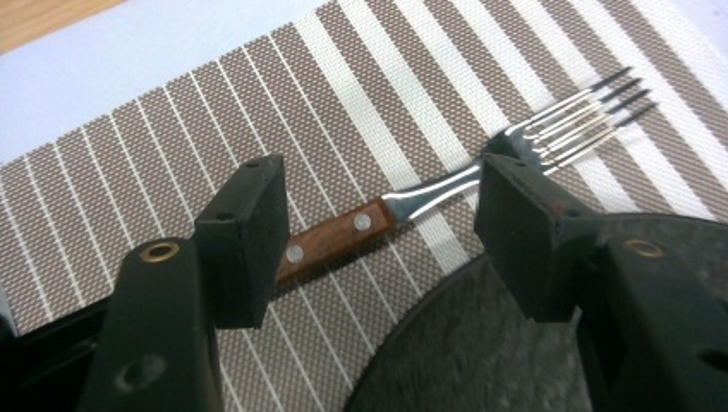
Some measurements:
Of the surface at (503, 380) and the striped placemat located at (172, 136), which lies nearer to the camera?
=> the surface at (503, 380)
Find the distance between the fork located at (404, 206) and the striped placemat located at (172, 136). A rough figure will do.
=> 4 inches
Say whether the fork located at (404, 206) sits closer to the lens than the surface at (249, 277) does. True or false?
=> false
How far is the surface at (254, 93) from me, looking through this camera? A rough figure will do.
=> 7 inches
